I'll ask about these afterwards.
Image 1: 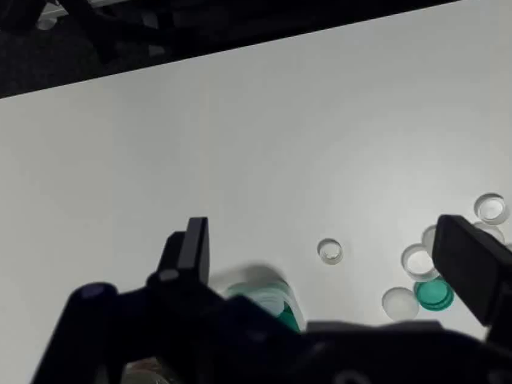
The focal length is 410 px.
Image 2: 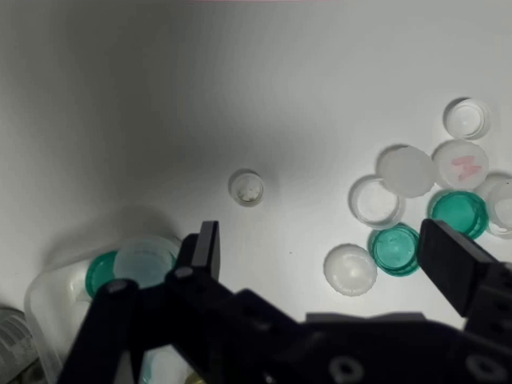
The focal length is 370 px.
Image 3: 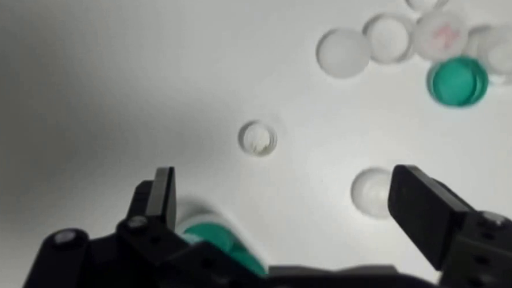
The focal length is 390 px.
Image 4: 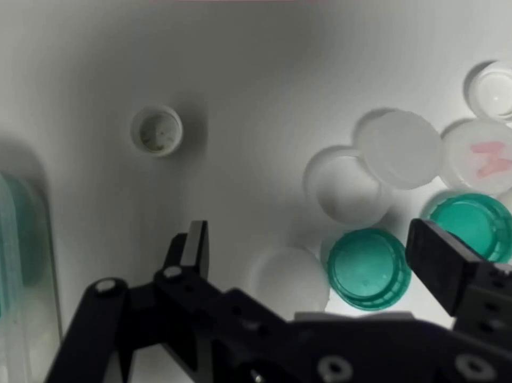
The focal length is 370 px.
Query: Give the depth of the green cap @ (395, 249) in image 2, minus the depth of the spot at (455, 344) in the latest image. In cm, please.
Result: 21.7 cm
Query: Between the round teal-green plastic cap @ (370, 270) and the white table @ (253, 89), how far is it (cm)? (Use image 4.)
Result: approx. 11.3 cm
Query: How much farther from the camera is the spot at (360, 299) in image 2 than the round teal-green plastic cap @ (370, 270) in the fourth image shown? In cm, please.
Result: 10.9 cm
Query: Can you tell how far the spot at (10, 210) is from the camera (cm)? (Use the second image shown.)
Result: approx. 29.9 cm
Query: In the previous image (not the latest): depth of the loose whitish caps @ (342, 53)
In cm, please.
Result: approx. 33.3 cm
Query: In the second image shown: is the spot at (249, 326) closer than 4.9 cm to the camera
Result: no
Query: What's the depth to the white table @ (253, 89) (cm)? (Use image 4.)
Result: approx. 19.6 cm
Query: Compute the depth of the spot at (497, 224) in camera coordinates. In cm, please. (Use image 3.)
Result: approx. 12.1 cm
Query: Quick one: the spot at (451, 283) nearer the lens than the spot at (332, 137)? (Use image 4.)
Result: yes
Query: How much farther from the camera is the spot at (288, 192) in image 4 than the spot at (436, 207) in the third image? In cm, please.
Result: 5.6 cm
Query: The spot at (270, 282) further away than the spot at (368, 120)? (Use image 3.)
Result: no
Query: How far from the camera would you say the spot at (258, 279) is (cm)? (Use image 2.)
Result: approx. 30.0 cm
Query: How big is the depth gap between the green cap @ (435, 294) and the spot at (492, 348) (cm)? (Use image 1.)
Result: approx. 41.5 cm
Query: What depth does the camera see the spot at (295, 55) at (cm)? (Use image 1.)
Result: approx. 44.7 cm
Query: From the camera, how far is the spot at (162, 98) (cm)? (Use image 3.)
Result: approx. 31.7 cm
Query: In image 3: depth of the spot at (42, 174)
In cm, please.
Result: approx. 30.6 cm
